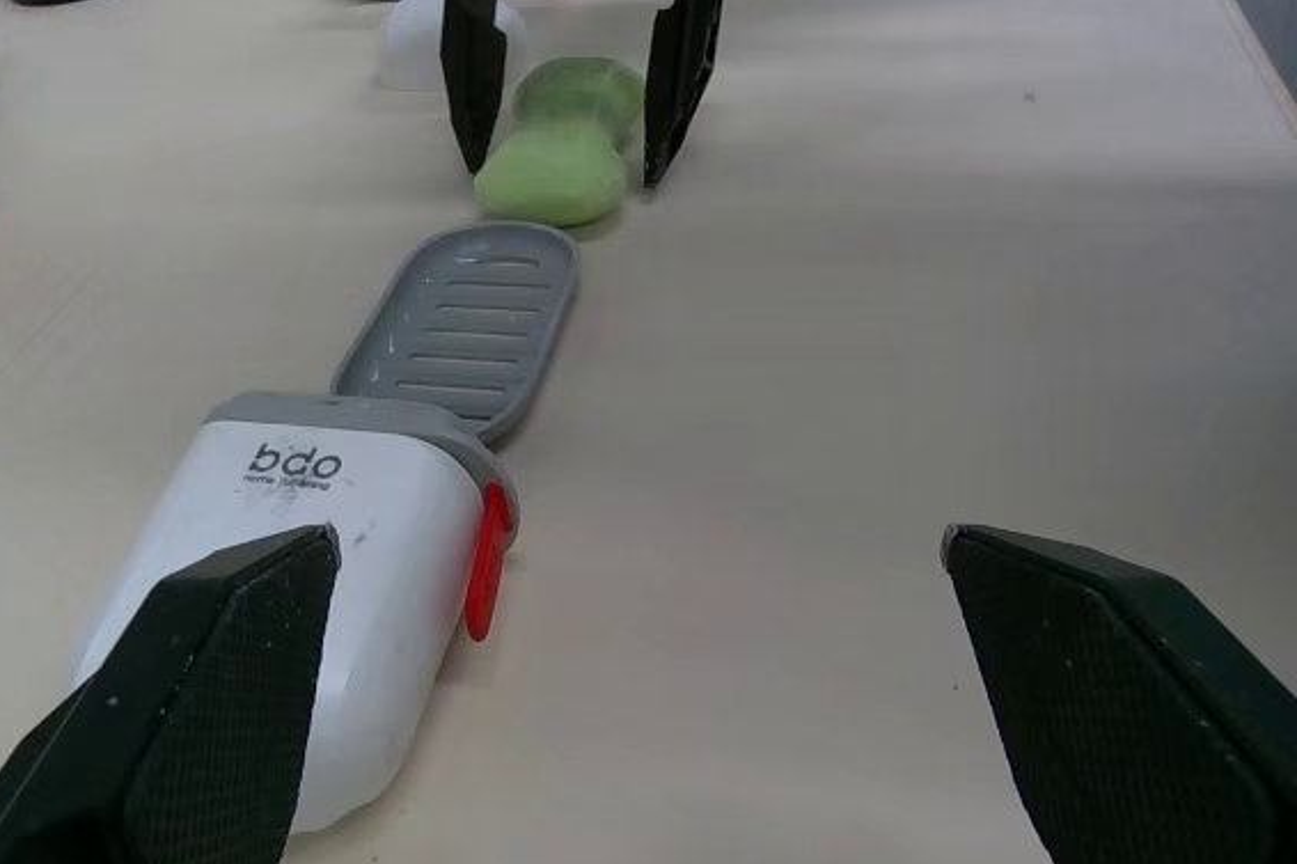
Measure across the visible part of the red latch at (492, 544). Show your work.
Physical size ~ 3.3 cm
Edges: (475, 640), (502, 489)
Apparent size = sqrt((502 - 475)**2 + (640 - 489)**2) = 153 px
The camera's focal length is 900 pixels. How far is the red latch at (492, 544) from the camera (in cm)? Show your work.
Distance from the camera = focal length * physical size / apparent size = 900 * 3.3 / 153 = 19.4 cm
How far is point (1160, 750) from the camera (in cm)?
6.6
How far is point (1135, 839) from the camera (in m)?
0.070
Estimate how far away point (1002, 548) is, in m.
0.091
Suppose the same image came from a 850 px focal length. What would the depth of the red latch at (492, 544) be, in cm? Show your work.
Distance from the camera = focal length * physical size / apparent size = 850 * 3.3 / 153 = 18.3 cm
